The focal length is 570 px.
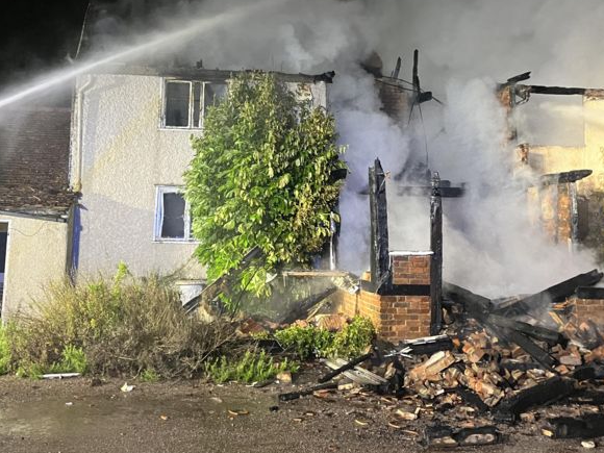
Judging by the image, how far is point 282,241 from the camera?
9.30 metres

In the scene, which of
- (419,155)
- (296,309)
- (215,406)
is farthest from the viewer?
(419,155)

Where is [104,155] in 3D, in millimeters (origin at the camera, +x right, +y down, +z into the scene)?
(-3797, -1363, 10771)

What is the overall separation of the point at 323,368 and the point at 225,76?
6533 millimetres

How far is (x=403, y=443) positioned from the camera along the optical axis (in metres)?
4.52

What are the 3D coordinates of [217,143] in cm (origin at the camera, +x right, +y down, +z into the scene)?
(-148, -145, 984)

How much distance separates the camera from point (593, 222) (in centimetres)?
1217

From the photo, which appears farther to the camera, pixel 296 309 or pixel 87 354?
pixel 296 309

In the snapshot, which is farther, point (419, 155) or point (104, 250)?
point (419, 155)

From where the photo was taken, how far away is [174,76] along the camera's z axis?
1113cm

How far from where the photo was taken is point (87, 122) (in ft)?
35.5

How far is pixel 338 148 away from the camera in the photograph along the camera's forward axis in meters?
9.66

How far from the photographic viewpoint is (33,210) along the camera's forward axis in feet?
32.3

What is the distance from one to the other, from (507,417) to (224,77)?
8.30m

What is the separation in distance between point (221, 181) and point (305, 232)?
182cm

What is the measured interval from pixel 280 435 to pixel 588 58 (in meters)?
14.6

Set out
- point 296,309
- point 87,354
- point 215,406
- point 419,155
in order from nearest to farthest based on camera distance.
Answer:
point 215,406 → point 87,354 → point 296,309 → point 419,155

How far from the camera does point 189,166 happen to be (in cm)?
1100

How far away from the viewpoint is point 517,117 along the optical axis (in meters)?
13.4

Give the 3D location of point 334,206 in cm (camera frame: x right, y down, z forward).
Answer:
(54, -34, 965)

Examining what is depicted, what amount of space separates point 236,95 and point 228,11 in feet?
17.2

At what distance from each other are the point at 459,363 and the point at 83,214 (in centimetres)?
748

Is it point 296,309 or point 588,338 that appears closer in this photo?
point 588,338
